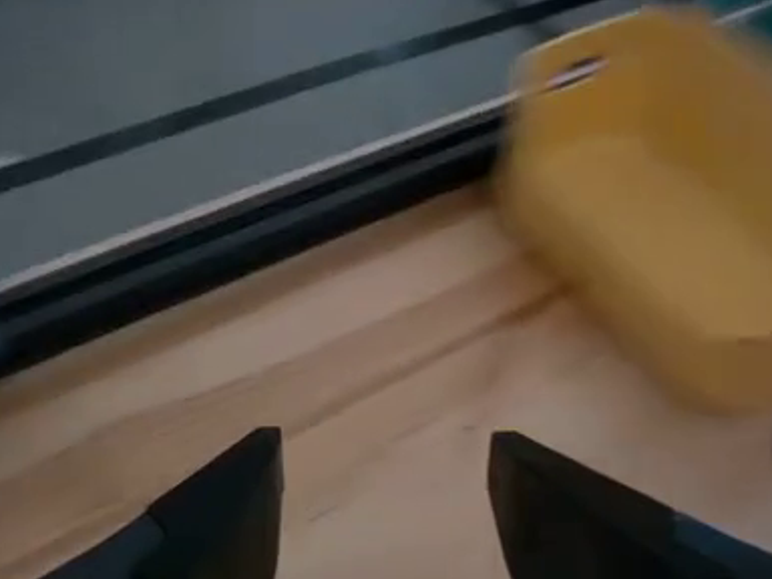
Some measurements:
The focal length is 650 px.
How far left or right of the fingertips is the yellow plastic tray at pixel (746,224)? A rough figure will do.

Right by 17cm.

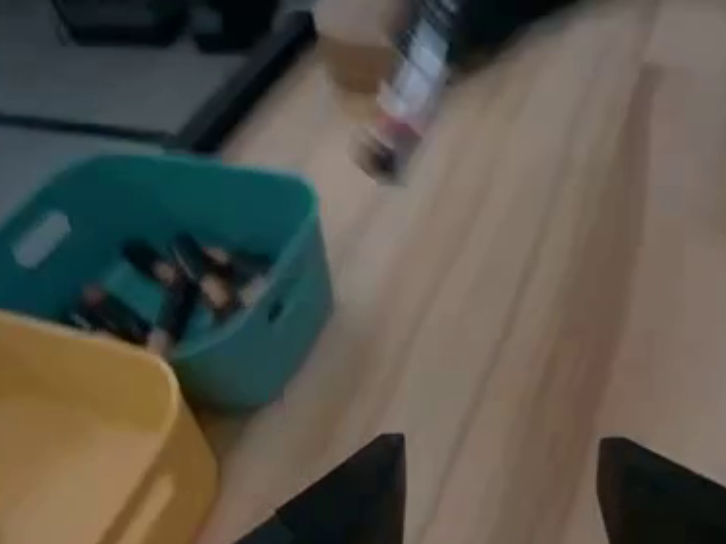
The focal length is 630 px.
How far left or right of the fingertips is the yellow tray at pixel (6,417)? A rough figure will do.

Left by 21cm.

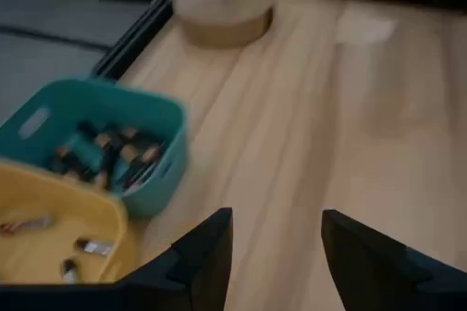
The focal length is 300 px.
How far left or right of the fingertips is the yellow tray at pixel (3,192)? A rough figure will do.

Left by 22cm.

